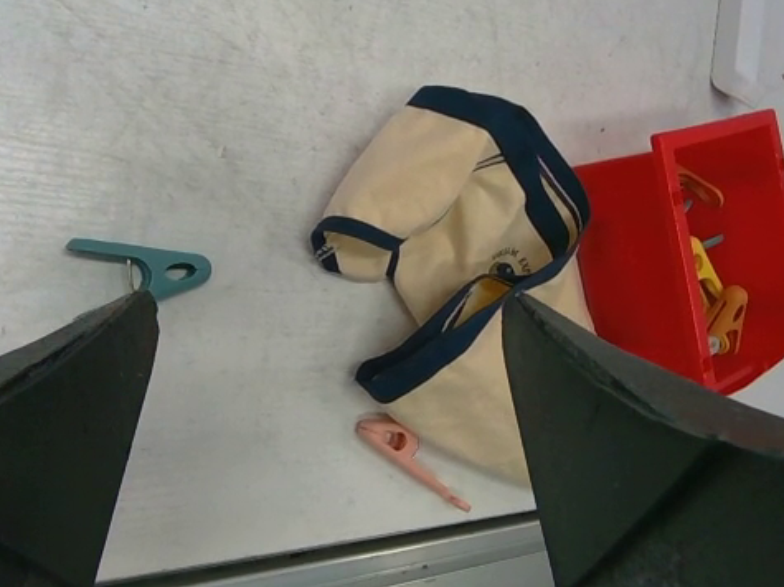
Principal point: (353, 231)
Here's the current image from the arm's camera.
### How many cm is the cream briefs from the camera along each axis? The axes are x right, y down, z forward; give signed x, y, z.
[5.6, 2.1, 32.7]

